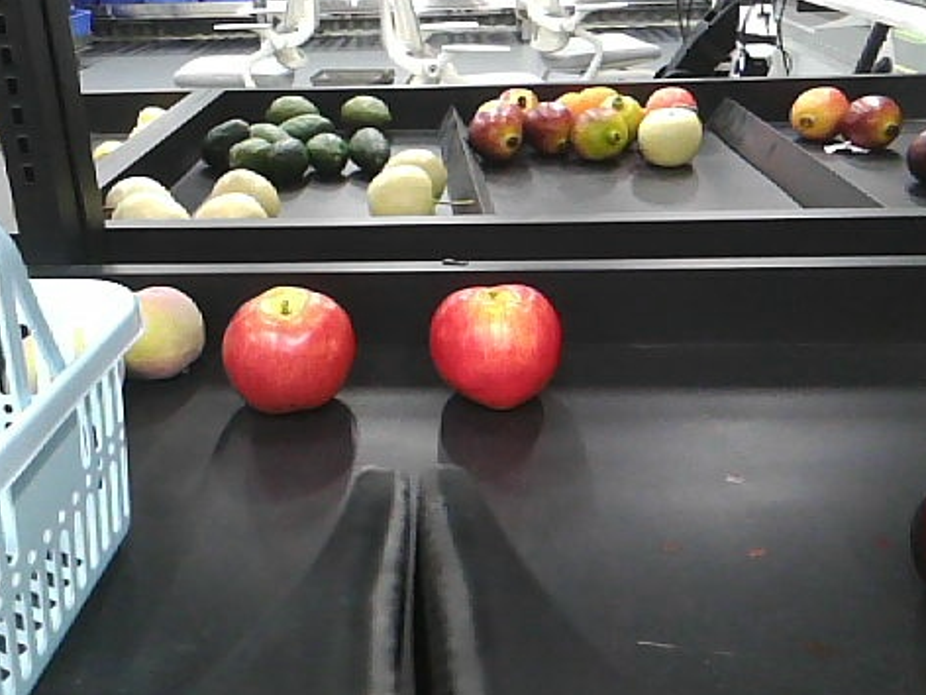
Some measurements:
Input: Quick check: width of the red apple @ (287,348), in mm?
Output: Close to 98 millimeters.
